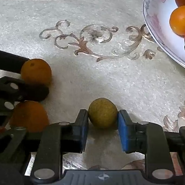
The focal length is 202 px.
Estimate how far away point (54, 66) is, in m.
0.203
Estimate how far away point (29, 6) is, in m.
0.267
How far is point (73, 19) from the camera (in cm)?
24.1
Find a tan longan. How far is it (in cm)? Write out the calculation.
Position in the image: (102, 113)
Endpoints: (102, 97), (102, 129)
Apparent span = 129 - 97 = 32 px
Real span ~ 2.2 cm
Distance from the camera = focal length * real span / apparent span = 202 * 2.2 / 32 = 13.9 cm
